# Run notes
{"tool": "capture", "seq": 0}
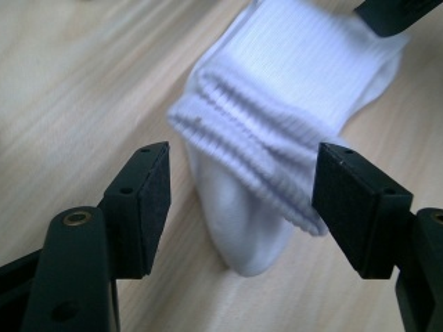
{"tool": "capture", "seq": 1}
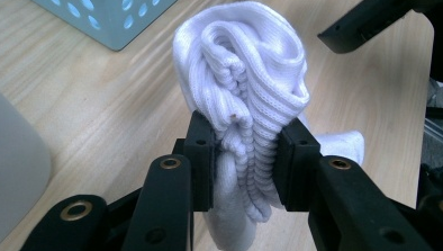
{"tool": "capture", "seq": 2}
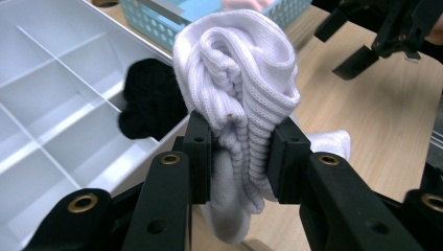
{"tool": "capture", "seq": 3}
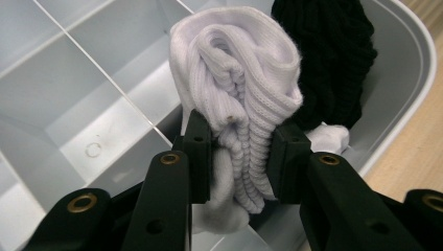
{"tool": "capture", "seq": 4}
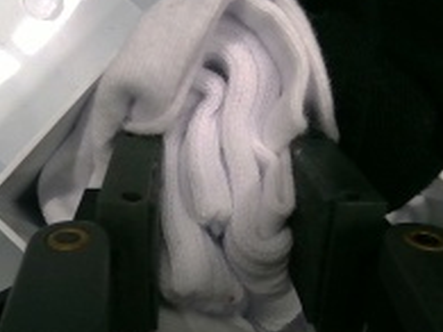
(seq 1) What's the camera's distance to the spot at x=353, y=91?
216 millimetres.
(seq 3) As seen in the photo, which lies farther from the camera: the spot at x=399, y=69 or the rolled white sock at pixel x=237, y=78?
The spot at x=399, y=69.
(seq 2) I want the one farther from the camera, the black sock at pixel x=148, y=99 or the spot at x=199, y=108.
The black sock at pixel x=148, y=99.
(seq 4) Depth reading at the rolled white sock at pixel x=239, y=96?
84 millimetres.
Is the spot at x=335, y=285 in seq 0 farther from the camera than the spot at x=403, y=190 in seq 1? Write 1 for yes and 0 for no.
0
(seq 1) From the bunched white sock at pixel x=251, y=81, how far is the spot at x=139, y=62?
118 millimetres.
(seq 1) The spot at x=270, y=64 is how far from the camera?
86 millimetres.
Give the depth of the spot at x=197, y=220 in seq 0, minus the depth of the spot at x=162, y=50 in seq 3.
-50 millimetres.
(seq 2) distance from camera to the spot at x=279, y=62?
88 millimetres.
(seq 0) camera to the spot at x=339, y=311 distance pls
144 millimetres.
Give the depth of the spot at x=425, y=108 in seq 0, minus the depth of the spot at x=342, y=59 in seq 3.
93 millimetres.
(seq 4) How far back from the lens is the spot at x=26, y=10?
138 millimetres.
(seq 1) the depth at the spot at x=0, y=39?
160 millimetres.
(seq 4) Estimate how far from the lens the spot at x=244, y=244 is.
81 millimetres.
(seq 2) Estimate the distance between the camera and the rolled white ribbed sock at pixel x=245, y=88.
88 millimetres.
